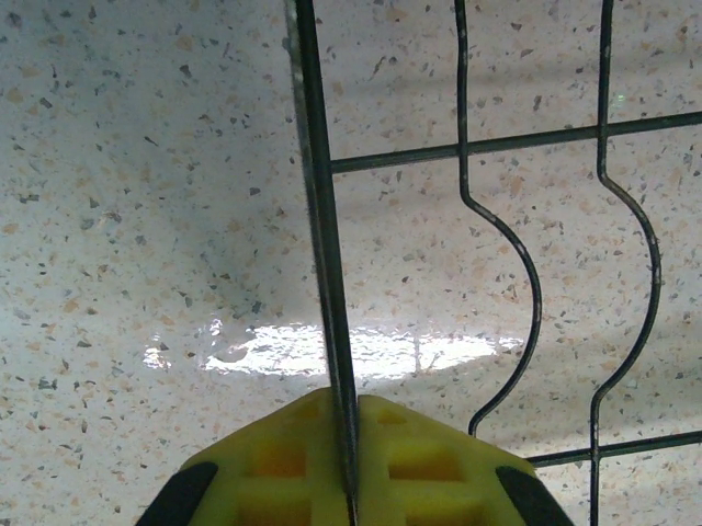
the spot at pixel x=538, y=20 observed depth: 119 millimeters
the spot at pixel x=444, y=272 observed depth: 135 millimeters
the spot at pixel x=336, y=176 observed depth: 123 millimeters
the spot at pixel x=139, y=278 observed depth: 124 millimeters
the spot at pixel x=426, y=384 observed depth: 144 millimeters
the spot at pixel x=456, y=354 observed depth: 143 millimeters
